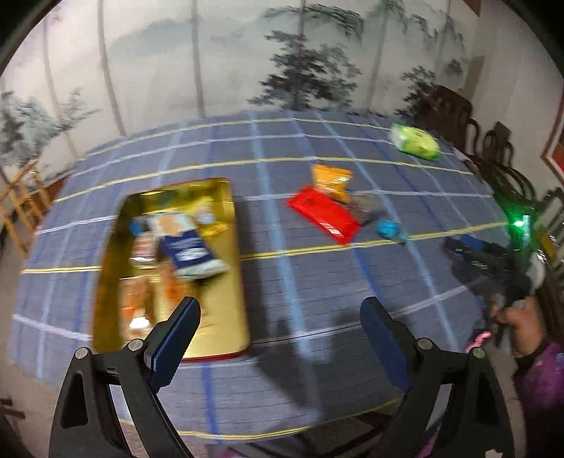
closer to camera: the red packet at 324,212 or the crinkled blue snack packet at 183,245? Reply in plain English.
That would be the crinkled blue snack packet.
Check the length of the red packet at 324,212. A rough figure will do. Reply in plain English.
Somewhere around 11 cm.
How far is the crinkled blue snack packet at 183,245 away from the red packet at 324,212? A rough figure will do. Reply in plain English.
~20 cm
